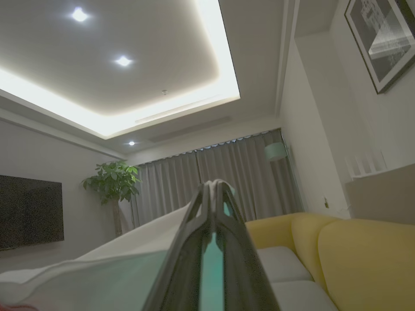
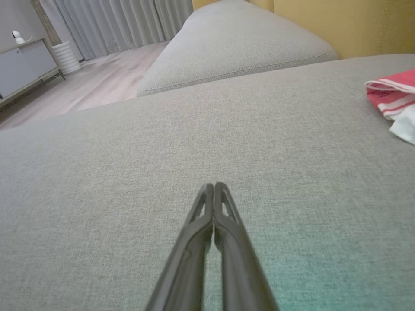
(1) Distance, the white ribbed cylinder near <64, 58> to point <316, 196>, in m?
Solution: ~3.55m.
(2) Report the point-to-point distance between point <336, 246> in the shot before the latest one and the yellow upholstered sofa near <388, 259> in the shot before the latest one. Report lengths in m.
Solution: ~0.41m.
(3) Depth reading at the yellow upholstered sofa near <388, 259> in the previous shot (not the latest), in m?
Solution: ~0.52m.
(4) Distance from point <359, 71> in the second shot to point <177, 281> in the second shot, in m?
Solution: ~0.36m.
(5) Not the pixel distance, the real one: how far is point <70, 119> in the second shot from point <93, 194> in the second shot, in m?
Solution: ~0.25m.
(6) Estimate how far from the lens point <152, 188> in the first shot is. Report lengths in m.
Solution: ~3.95m.
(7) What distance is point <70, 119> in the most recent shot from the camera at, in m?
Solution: ~0.38m.
